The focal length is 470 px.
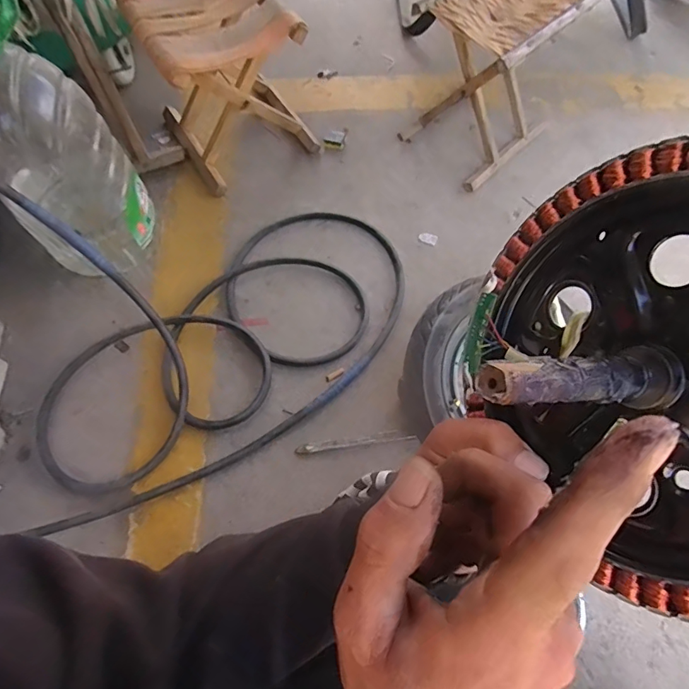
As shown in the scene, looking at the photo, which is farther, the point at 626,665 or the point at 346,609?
the point at 626,665

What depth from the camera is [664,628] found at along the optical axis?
2.181ft

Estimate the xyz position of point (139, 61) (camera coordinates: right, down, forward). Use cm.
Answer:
(-51.6, -71.7, 126.0)

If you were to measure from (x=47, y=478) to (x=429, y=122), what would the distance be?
1.08 m

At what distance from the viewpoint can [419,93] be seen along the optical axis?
1.21 metres

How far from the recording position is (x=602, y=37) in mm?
1293

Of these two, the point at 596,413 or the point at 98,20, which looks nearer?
the point at 596,413

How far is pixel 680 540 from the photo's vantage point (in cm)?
18.4

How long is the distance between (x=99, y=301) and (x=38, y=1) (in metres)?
0.55

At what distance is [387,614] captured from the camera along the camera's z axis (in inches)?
6.04

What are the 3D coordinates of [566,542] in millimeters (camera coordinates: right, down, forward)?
(58, 52, 115)

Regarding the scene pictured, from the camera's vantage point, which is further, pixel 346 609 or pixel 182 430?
pixel 182 430

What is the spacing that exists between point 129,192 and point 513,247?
84.8cm

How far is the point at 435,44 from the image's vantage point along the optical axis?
1305 millimetres

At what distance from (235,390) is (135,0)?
2.491 ft

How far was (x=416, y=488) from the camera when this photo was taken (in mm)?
155

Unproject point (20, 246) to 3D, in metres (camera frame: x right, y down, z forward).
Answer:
(-0.685, -0.206, 1.055)

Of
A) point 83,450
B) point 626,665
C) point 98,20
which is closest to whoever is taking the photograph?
point 626,665

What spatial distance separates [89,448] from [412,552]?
81.6cm

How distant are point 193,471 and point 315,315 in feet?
1.19

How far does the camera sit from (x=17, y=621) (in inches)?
9.26

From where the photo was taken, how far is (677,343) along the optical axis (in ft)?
0.61

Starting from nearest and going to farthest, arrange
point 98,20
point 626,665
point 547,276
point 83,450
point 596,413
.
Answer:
1. point 596,413
2. point 547,276
3. point 626,665
4. point 83,450
5. point 98,20
